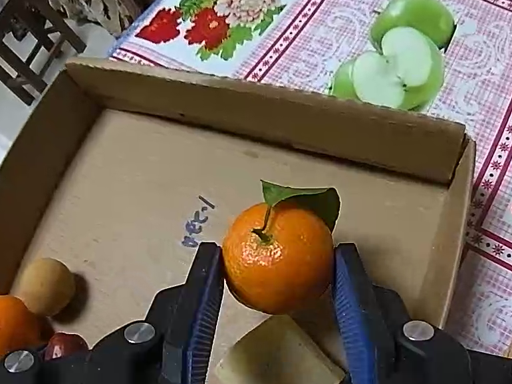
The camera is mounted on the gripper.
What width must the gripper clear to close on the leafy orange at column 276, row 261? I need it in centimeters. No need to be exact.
I'd estimate 3 cm.
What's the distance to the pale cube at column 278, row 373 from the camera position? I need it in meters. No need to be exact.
The camera is 0.11 m from the pale cube at column 278, row 373.
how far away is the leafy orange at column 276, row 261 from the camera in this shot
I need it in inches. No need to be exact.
It's 4 in away.
